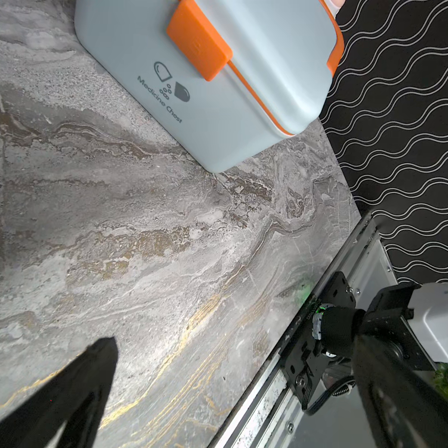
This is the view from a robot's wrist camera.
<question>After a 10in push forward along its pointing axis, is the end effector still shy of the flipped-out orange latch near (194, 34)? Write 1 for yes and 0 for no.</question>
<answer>0</answer>
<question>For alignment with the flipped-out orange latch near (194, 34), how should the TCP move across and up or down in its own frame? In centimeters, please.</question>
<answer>3.0 to the left and 11.3 up</answer>
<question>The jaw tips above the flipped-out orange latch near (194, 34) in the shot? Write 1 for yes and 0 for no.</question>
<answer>0</answer>
